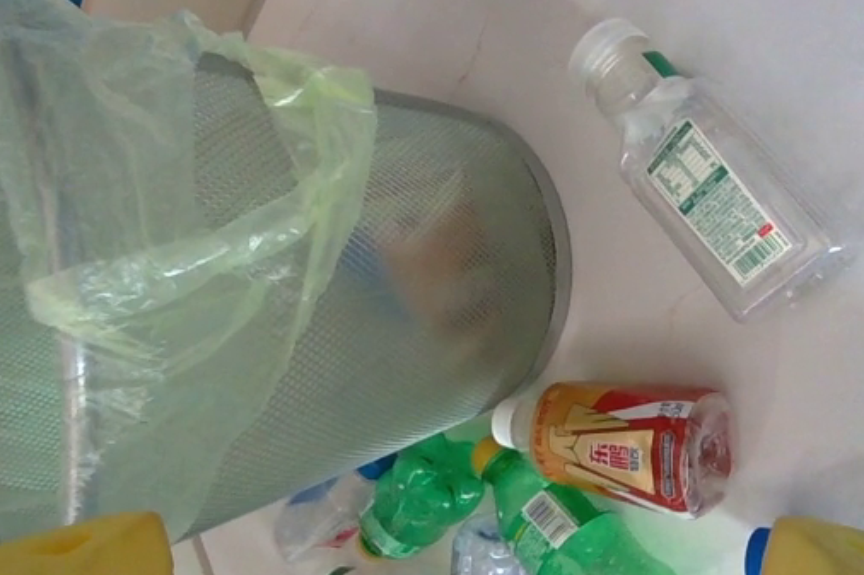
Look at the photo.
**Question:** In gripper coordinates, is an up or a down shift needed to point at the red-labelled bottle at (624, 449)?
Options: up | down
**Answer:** down

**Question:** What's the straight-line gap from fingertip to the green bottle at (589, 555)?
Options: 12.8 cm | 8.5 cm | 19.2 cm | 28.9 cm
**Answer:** 28.9 cm

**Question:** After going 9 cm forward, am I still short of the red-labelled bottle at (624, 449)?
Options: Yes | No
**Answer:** Yes

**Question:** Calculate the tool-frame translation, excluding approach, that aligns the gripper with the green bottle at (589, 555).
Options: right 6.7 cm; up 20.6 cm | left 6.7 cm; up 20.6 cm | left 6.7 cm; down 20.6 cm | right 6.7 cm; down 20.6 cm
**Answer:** right 6.7 cm; down 20.6 cm

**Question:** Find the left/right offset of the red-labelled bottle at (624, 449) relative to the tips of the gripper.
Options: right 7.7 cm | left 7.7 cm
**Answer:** right 7.7 cm

